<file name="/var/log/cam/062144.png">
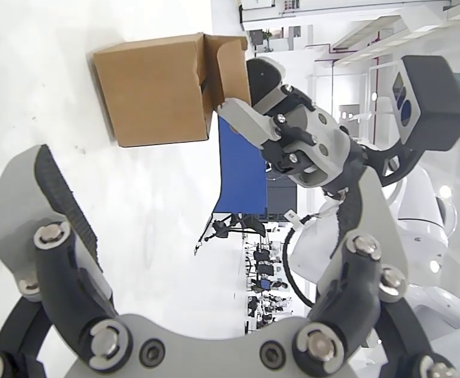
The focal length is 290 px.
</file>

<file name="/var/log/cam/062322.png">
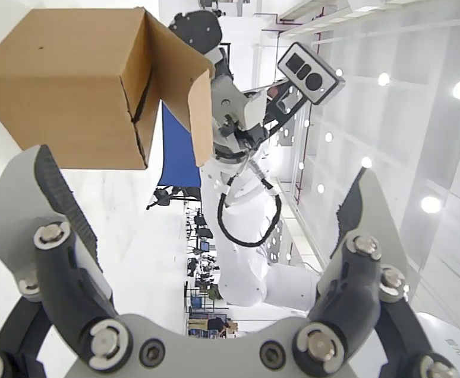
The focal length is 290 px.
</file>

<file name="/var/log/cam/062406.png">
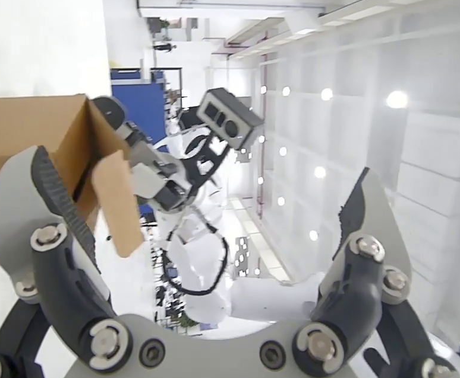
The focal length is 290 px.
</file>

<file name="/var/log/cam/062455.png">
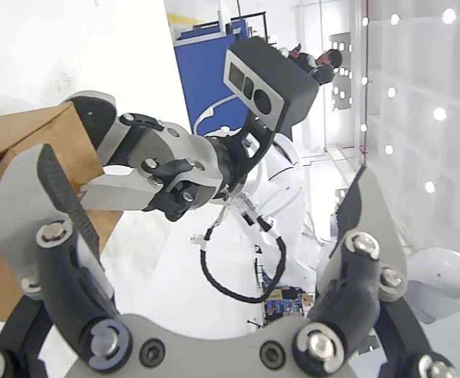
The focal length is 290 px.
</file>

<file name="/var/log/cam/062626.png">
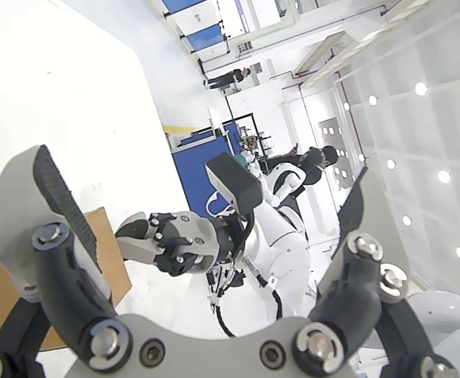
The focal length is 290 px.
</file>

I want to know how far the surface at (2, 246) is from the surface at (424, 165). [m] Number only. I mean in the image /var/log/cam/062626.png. 6.029
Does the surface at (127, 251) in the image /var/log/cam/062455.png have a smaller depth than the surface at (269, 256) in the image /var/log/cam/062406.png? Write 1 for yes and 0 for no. 1
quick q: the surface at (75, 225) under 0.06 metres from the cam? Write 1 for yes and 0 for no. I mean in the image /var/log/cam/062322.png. 0
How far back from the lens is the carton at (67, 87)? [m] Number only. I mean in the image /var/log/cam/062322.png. 0.135
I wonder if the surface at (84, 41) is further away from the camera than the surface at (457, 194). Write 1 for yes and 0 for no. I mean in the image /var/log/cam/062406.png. 0
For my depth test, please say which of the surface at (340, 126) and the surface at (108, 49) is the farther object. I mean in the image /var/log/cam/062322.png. surface at (340, 126)
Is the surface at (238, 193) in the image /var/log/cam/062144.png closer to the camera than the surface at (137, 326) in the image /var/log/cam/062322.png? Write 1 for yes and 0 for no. 0
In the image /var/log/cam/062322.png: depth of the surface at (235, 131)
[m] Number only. 0.280
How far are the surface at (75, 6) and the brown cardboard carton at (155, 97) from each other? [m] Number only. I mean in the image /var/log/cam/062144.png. 0.088
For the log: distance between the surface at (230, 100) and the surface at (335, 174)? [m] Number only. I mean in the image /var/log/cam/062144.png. 0.110
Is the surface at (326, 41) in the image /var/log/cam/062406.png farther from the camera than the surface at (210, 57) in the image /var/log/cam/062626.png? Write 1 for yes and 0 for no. 0
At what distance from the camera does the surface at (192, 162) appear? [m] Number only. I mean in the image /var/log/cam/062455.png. 0.213
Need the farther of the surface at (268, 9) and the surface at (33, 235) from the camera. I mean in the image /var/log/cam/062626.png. surface at (268, 9)
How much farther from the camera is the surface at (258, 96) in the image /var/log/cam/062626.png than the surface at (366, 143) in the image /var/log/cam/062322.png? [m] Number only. 1.263
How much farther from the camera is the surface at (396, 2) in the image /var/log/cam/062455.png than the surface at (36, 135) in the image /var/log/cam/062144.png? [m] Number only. 4.662
